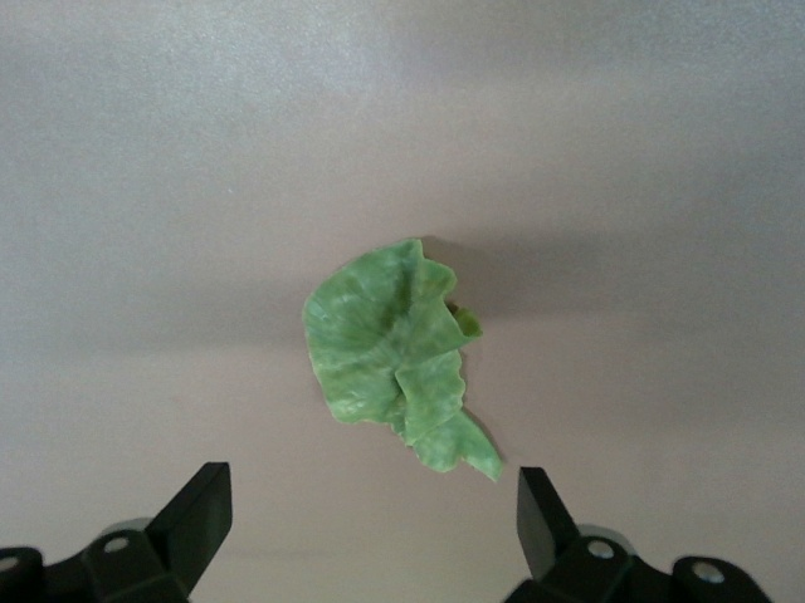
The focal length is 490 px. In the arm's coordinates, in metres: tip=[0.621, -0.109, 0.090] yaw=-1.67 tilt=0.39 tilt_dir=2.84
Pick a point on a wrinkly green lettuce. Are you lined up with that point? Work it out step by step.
Wrinkly green lettuce: pixel (384, 333)
Going straight down, the gripper lands at: (400, 347)
Gap right in the picture: about -0.008 m
Gap up in the picture: about 0.008 m
Picture right, in the arm's axes = (cos(yaw), sin(yaw)) = (cos(-1.67), sin(-1.67)) = (-0.099, -0.995)
Picture up, in the arm's axes = (-sin(yaw), cos(yaw)) = (0.995, -0.099)
Move = gap right * picture right + gap up * picture up = -0.008 * (-0.099, -0.995) + 0.008 * (0.995, -0.099) = (0.009, 0.007) m
Target = tip + move = (0.621, -0.109) + (0.009, 0.007) = (0.630, -0.102) m
Distance to move = sqrt(0.009^2 + 0.007^2) = 0.011 m
Lined up (within 0.02 m)? 0.011 < 0.02, so yes
